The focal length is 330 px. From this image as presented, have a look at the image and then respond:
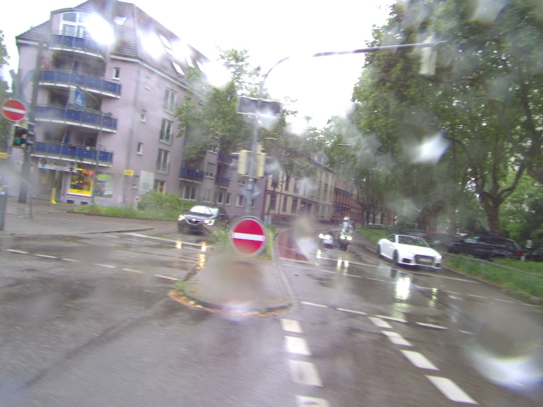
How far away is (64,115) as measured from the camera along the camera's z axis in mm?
10584

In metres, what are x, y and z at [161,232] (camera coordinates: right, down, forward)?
(-4.84, 1.25, 14.81)

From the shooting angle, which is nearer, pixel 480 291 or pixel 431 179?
pixel 480 291

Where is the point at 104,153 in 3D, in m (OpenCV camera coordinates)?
(-13.54, -3.91, 27.73)

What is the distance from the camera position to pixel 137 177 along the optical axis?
29.4 metres

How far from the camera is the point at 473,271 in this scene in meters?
13.5

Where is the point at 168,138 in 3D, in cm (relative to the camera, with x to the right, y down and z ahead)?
(-962, -587, 3192)

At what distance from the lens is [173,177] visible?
32.9 meters

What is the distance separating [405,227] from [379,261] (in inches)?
626

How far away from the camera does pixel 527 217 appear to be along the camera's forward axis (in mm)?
48053

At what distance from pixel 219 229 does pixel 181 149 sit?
29.4 m

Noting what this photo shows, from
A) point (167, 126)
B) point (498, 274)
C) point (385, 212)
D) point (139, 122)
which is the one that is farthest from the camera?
point (385, 212)

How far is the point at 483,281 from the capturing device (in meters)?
12.4

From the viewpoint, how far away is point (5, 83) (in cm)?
961

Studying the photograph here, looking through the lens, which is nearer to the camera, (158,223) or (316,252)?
(316,252)

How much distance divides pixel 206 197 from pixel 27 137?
27.7 meters

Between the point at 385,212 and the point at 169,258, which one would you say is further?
the point at 385,212

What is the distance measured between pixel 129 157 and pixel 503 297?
2719cm

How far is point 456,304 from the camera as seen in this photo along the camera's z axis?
778 cm

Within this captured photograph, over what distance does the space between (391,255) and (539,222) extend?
4633 cm

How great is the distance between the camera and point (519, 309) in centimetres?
828

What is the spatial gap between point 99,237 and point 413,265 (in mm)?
11746

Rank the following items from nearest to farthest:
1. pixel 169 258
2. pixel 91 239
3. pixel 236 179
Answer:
pixel 169 258
pixel 91 239
pixel 236 179
